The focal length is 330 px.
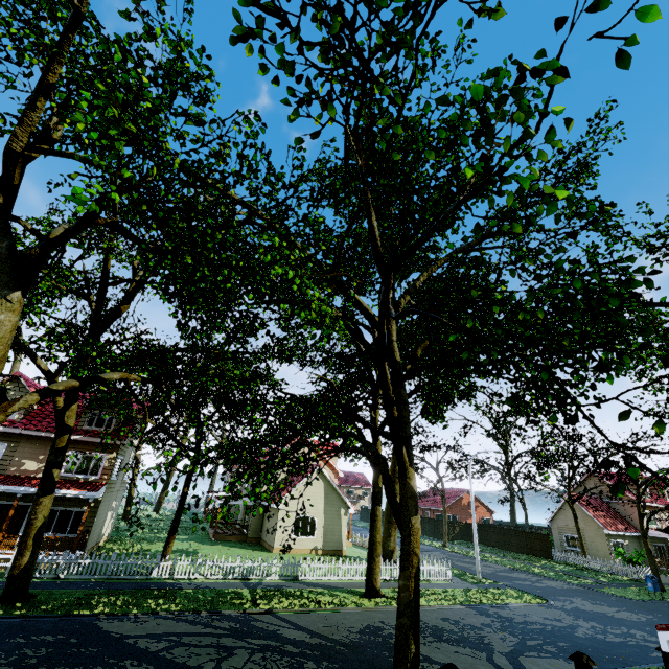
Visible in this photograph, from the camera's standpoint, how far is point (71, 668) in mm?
8719

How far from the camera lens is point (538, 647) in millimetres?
12812

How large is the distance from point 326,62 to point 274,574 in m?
22.1

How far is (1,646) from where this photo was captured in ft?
31.1

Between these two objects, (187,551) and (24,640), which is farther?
(187,551)

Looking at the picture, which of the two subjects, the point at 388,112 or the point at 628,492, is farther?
the point at 628,492

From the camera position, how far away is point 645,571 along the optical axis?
2838 centimetres

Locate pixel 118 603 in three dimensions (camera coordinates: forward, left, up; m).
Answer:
(13.18, 8.51, -10.61)

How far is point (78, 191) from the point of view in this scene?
510 cm

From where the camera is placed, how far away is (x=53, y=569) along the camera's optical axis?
1530 centimetres

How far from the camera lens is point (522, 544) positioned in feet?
124

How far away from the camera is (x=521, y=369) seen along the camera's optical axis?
912 centimetres

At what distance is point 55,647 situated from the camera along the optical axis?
967 centimetres

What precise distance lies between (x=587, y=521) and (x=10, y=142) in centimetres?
5073

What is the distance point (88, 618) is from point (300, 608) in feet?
26.1

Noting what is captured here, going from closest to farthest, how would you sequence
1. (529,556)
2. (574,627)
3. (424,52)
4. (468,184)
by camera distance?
(468,184) < (424,52) < (574,627) < (529,556)

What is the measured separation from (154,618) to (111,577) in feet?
17.9

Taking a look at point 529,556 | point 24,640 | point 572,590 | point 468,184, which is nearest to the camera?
point 468,184

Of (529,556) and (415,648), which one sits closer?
(415,648)

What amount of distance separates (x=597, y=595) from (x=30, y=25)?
1485 inches

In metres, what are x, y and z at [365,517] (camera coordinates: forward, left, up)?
(64.88, -5.98, -35.58)

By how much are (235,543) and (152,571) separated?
1248cm

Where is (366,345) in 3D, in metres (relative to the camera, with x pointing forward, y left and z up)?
(12.24, -1.17, -0.40)
